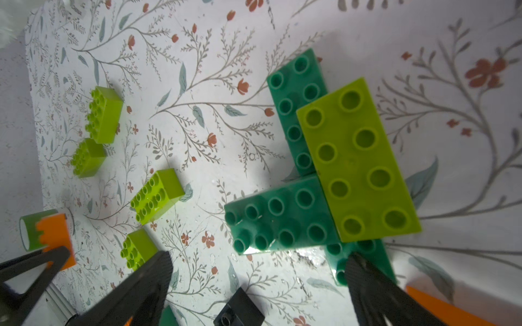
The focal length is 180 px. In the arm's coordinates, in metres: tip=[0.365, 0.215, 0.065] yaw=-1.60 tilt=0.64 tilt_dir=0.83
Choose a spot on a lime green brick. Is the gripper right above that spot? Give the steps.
Lime green brick: pixel (359, 160)
Spot straight below the gripper: (267, 256)
Gap right in the picture ≈ 0.043 m
Gap up in the picture ≈ 0.051 m
Picture right, in the arm's axes = (cos(yaw), sin(yaw)) = (cos(-1.60), sin(-1.60)) = (-0.029, -1.000)
Picture up, in the arm's axes = (-sin(yaw), cos(yaw)) = (1.000, -0.029)
Move = gap right × picture right + gap up × picture up = 0.043 × (-0.029, -1.000) + 0.051 × (1.000, -0.029) = (0.050, -0.044) m
New position = tip + move = (0.365, 0.215) + (0.050, -0.044) = (0.415, 0.171) m
Distance to move = √(0.050² + (-0.044)²) = 0.067 m
Lined up (within 0.02 m)? 0.067 ≥ 0.02, so no
